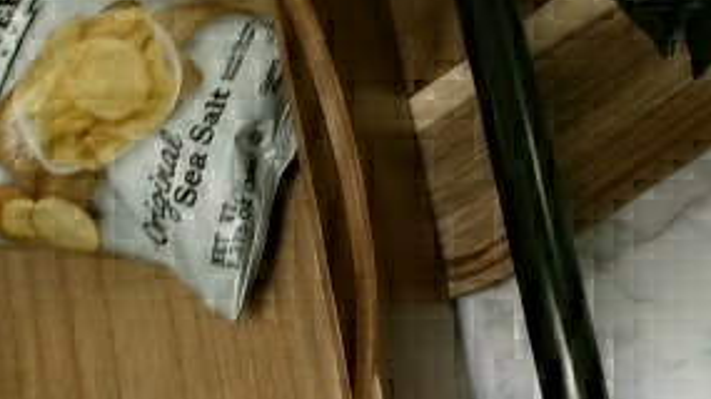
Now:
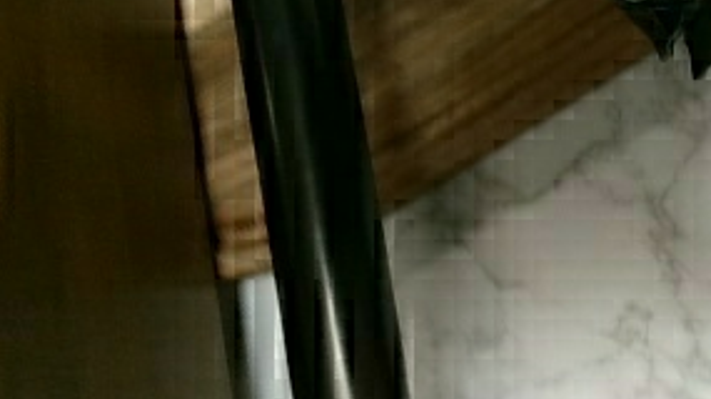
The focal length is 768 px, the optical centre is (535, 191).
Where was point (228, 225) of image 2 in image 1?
[451, 261]
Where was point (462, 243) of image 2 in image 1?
[605, 270]
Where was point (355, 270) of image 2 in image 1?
[568, 287]
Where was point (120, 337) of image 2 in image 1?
[417, 333]
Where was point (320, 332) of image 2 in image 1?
[550, 325]
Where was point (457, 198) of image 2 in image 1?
[600, 238]
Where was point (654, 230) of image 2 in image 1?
out of view
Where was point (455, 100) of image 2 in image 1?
[599, 173]
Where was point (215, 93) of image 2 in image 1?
[437, 173]
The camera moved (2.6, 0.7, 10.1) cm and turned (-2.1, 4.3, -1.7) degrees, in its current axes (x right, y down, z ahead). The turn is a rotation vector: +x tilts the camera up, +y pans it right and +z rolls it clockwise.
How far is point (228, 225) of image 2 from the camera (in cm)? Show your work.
Same point in image 1: (451, 261)
Lens distortion: small
Corrected for the turn = (451, 261) rotated by (2.1, -4.3, 1.7) degrees = (391, 230)
Parallax in x = 391 − 228 = 163 px
Pixels from centre = 391 − 535 = -144 px
Depth = (focal length × move right − pixels from centre × move ahead) / parallax = (768 × 2.6 − (-144) × 10.1) / 163 = (1996.8 − (-1454.4)) / 163 = 3451.2 / 163 = 21.2 cm
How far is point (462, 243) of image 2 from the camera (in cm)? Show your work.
Same point in image 1: (605, 270)
Lens distortion: small
Corrected for the turn = (605, 270) rotated by (2.1, -4.3, 1.7) degrees = (545, 243)
Parallax in x = 545 − 462 = 83 px
Pixels from centre = 545 − 535 = 10 px
Depth = (focal length × move right − pixels from centre × move ahead) / parallax = (768 × 2.6 − 10 × 10.1) / 83 = (1996.8 − 101) / 83 = 1895.8 / 83 = 22.8 cm
